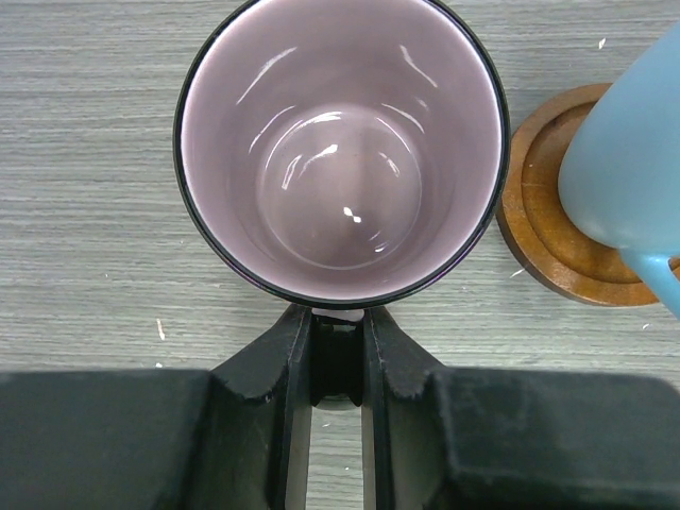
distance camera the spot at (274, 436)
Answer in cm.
5.3
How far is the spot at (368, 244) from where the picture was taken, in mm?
153
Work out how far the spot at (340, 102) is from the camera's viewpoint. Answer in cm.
14.3
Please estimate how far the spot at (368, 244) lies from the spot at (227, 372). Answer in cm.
8.5
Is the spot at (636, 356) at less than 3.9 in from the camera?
No.
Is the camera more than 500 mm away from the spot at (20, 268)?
No.
